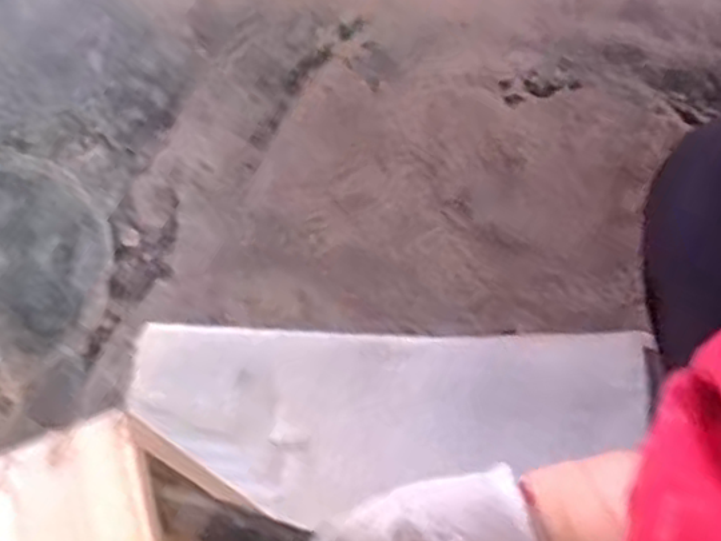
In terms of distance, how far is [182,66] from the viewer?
103.1 cm

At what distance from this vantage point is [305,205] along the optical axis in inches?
37.16

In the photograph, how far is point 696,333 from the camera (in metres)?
0.465

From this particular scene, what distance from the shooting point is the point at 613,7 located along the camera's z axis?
104.2cm

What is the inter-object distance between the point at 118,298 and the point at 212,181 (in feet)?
0.510

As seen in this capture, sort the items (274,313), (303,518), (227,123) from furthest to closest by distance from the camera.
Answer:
(227,123)
(274,313)
(303,518)

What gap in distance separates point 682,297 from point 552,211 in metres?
0.446

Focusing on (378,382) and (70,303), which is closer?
(378,382)

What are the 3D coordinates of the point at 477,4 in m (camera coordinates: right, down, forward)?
(0.137, -0.313, 0.996)

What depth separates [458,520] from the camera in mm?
380

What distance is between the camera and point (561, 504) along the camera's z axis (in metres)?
0.384

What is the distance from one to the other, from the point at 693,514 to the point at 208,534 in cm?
21.2

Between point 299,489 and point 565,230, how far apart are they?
1.197 feet

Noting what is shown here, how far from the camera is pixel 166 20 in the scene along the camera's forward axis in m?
1.046

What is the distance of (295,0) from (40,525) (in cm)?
78.9

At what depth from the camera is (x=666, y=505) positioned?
343mm

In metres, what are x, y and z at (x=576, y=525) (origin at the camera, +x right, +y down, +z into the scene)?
(0.092, 0.108, 0.380)

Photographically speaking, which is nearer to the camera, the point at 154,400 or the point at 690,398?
the point at 690,398

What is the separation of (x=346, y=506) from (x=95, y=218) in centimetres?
41.3

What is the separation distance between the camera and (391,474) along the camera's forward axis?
2.626ft

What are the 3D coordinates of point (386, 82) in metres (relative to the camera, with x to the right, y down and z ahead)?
(0.030, -0.217, 0.990)

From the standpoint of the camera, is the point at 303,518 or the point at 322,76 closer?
the point at 303,518

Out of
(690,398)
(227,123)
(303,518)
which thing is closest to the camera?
(690,398)
